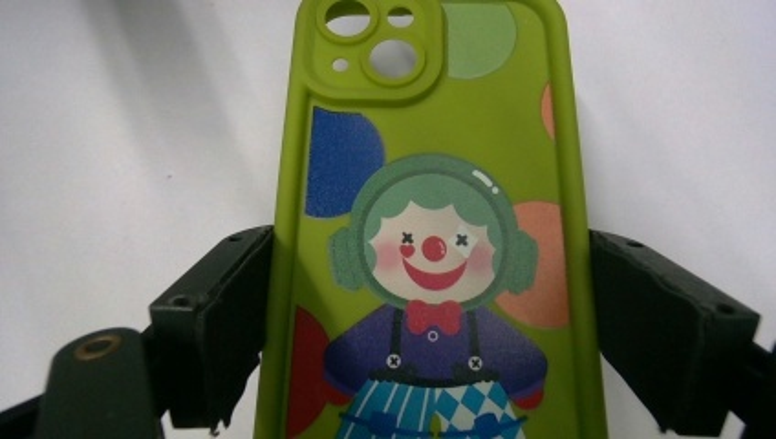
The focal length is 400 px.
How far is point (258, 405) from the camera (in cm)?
7.6
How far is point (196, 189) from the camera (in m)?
0.135
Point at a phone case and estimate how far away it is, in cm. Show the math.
Pixel: (432, 324)
Endpoints: (277, 219), (584, 219)
Span in pixels = 584 - 277 = 307 px
Real span ~ 6.4 cm
Depth = focal length * real span / span in pixels = 400 * 6.4 / 307 = 8.3 cm
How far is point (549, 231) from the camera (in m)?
0.083
